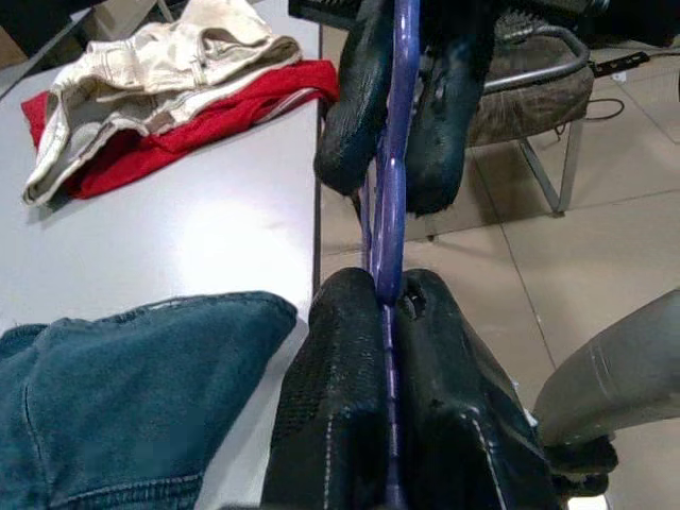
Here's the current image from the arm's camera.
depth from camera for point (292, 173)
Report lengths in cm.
Roughly 44.1 cm.
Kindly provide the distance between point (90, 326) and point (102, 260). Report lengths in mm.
I get 156 mm.
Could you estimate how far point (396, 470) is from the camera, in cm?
About 6.5 cm from the camera.
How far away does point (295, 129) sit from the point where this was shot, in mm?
496 mm, roughly.
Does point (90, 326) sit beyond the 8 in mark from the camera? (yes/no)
yes
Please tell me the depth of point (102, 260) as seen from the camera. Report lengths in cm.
It's about 43.1 cm away.
